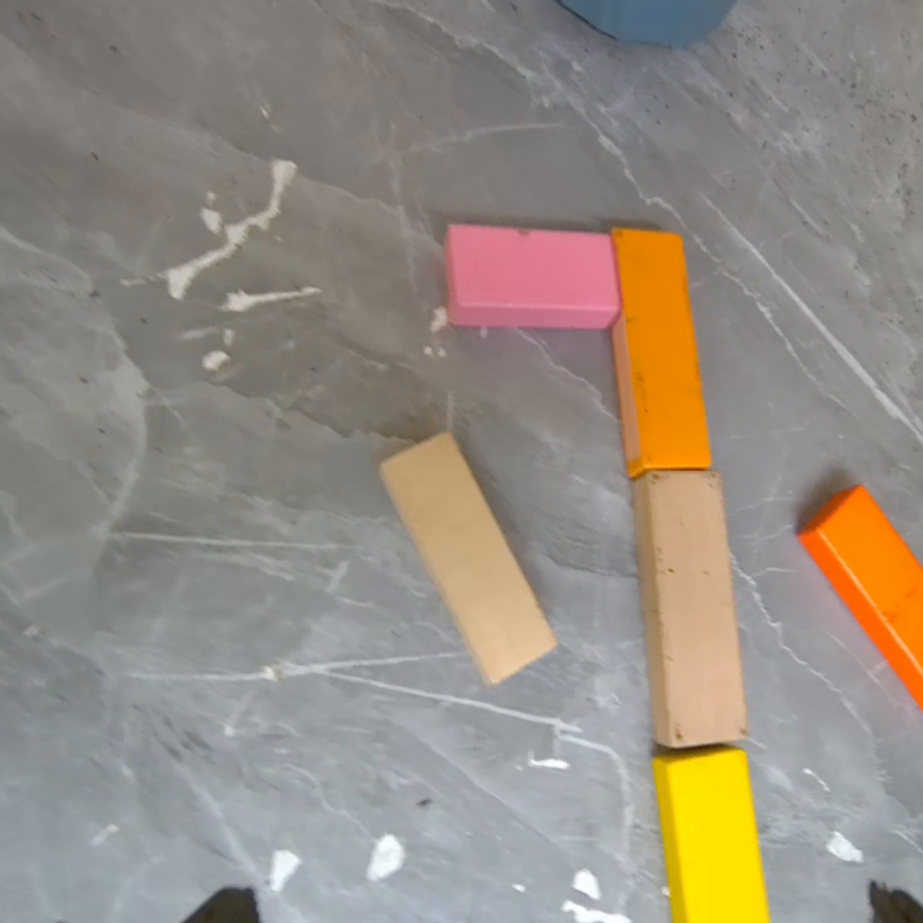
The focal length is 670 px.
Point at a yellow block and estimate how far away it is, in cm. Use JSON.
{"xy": [720, 908], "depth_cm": 21.6}
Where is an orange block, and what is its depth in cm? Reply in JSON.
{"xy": [665, 350], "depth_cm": 24.4}
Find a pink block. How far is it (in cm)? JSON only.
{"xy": [531, 276], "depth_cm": 23.3}
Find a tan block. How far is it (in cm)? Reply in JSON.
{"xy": [690, 608], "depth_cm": 23.0}
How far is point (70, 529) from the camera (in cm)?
19.4
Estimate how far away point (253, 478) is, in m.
0.211
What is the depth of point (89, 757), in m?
0.187
